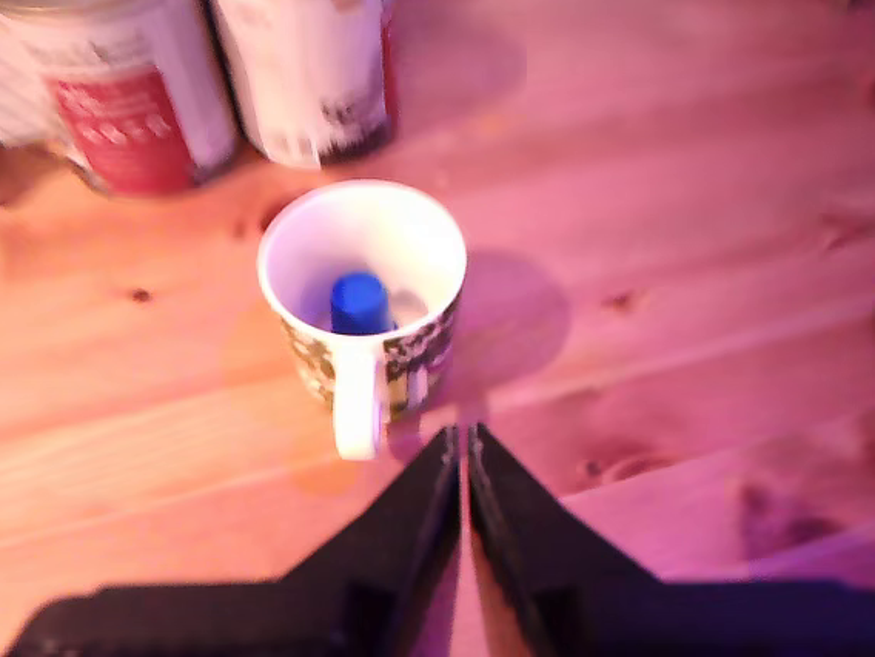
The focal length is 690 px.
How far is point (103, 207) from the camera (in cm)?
40.0
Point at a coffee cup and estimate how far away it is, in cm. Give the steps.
Position in the image: (399, 247)
Opposite edges: (326, 185), (425, 401)
Span in the image = √((425 − 326)² + (401 − 185)²) = 238 px
Actual span ≈ 10.5 cm
Depth = focal length × actual span / span in the image = 690 × 10.5 / 238 = 30.4 cm
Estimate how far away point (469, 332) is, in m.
0.354
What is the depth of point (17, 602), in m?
0.273
